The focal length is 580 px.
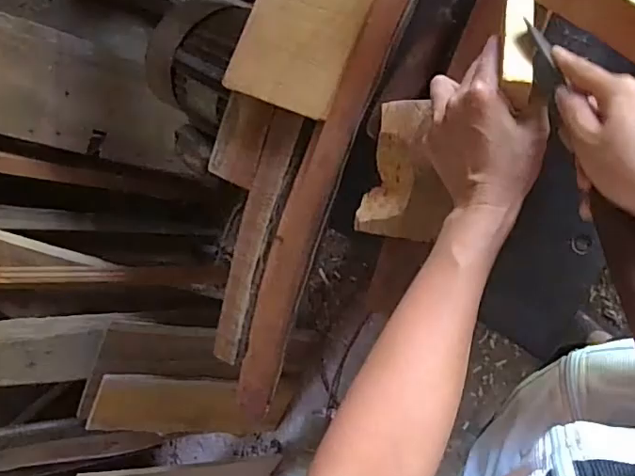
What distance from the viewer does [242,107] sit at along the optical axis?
61.2 cm

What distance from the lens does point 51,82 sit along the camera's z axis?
3.723 ft

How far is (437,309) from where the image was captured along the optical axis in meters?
0.347

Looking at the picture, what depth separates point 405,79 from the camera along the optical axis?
0.506 metres

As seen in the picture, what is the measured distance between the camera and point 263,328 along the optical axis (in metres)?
0.620

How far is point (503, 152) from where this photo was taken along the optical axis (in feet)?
1.254

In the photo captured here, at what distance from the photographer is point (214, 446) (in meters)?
1.771

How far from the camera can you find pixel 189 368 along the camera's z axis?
1.295m

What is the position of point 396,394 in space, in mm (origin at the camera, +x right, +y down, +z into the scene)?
(44, 90, 322)

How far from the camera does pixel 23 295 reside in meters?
1.161
